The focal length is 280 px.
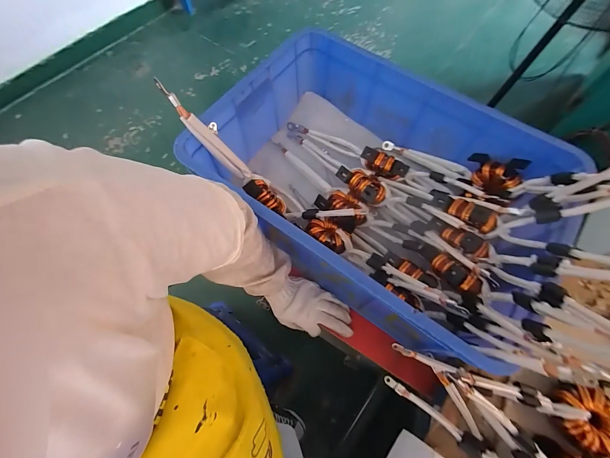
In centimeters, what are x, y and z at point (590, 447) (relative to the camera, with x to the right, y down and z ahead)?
(41.5, 31.8, 40.7)

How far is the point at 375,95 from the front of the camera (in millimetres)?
643

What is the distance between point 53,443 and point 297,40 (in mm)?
710

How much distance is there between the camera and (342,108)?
733mm

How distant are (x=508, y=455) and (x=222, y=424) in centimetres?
42.4

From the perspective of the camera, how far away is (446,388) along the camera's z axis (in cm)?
46.8

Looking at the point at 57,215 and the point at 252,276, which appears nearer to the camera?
the point at 57,215

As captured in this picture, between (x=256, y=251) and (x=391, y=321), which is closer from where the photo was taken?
(x=256, y=251)

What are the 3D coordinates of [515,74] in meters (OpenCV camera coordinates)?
(1.023, -0.748, 1.359)

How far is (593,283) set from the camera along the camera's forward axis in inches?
21.26

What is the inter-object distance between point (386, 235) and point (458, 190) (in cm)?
17.6

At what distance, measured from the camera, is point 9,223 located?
0.372 feet

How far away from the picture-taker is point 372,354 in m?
0.540

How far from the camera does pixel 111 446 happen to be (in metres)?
0.204

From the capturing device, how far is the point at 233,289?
48.32 inches

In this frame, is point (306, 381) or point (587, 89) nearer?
point (306, 381)

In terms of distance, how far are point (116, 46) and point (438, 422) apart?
2.743 meters

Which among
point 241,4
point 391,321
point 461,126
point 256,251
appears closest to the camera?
point 256,251

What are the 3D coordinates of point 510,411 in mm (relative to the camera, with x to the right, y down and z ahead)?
(330, 293, 450)

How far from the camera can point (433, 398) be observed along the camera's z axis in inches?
19.19

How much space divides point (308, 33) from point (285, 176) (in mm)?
311

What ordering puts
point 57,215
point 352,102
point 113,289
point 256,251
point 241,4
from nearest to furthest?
point 57,215
point 113,289
point 256,251
point 352,102
point 241,4

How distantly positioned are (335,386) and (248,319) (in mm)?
436
